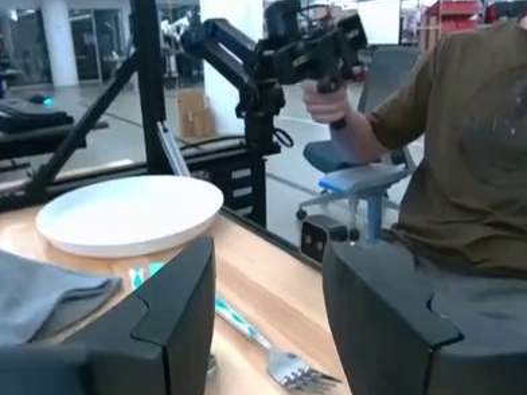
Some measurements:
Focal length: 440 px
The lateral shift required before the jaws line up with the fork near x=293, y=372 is 38 millimetres right.
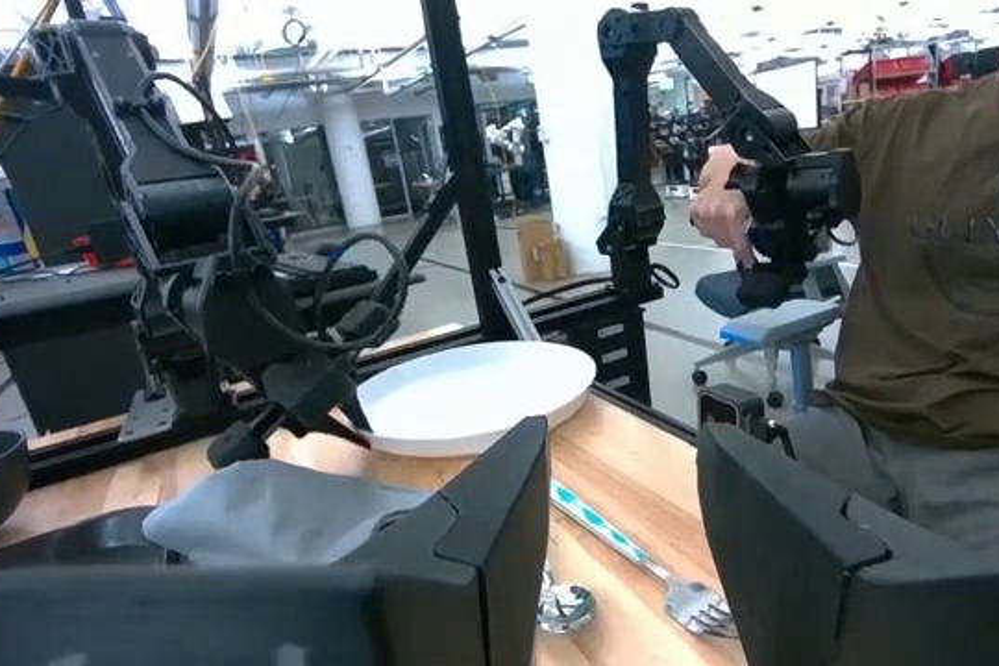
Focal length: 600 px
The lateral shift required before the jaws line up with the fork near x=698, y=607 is 60 millimetres right.
